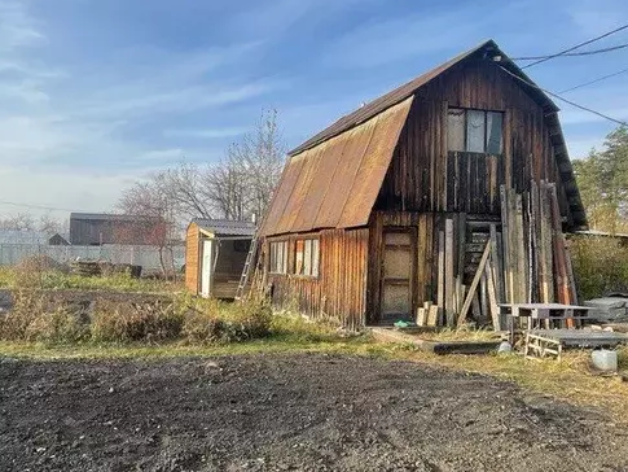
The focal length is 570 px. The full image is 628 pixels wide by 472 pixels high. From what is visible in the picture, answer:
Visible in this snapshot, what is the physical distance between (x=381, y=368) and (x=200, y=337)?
389cm

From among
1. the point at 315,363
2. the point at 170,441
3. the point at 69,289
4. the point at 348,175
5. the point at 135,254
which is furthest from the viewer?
the point at 135,254

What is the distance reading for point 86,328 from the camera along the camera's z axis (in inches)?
421

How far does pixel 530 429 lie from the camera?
5.88 metres

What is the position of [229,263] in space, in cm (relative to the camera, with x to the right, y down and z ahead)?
(-329, 111, 2127)

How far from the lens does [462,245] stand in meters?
13.7

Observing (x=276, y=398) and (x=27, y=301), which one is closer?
(x=276, y=398)

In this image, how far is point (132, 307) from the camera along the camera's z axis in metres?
11.2

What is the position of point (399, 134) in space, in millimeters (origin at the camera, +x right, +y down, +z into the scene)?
(1759, -2168, 13194)

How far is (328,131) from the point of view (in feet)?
59.1

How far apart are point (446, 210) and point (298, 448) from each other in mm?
9493

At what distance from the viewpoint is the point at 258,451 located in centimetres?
480

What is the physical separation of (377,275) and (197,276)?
12.3m

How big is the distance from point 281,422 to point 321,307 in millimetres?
8863

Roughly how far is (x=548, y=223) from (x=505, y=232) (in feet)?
3.64

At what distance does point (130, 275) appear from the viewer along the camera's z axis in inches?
1191

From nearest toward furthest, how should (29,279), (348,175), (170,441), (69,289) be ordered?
(170,441)
(29,279)
(348,175)
(69,289)

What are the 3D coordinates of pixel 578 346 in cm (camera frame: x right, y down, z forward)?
(447, 198, 1050)

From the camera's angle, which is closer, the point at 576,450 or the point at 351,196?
the point at 576,450

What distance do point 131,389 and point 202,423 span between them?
1.79 m

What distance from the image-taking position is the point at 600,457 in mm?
5211

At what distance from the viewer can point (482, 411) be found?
21.4ft

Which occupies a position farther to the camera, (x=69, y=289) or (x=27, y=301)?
(x=69, y=289)
